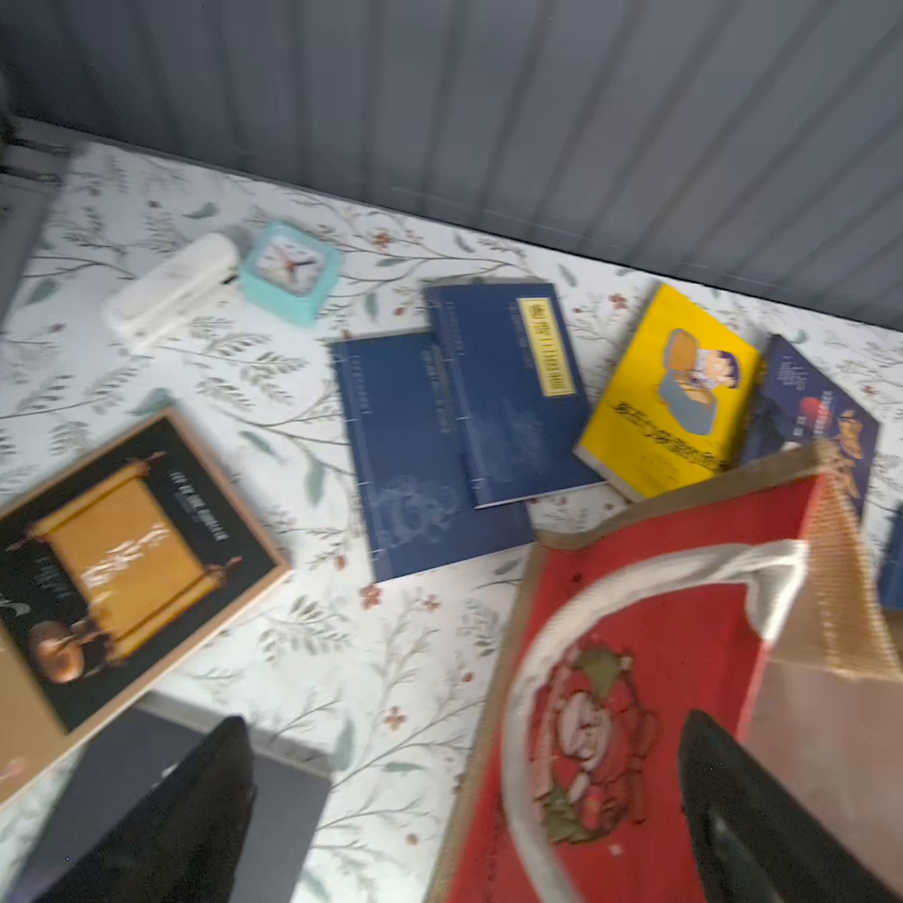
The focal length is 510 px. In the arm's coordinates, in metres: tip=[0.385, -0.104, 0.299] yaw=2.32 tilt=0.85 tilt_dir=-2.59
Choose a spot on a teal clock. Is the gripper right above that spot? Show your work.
Teal clock: at (291, 271)
Spot straight below the gripper: (374, 678)
Gap right in the image ~ -0.084 m
Gap up in the image ~ 0.280 m
Image right, in the arm's axes = (cos(yaw), sin(yaw)) = (cos(2.32), sin(2.32)) = (-0.681, 0.732)
Image up, in the arm's axes = (-sin(yaw), cos(yaw)) = (-0.732, -0.681)
Move = gap right * image right + gap up * image up = -0.084 * (-0.681, 0.732) + 0.280 * (-0.732, -0.681) = (-0.148, -0.252) m
Target = tip + move = (0.385, -0.104) + (-0.148, -0.252) = (0.237, -0.356) m
Distance to move = sqrt((-0.148)**2 + (-0.252)**2) = 0.292 m
Lined up (within 0.02 m)? 0.292 >= 0.02, so no
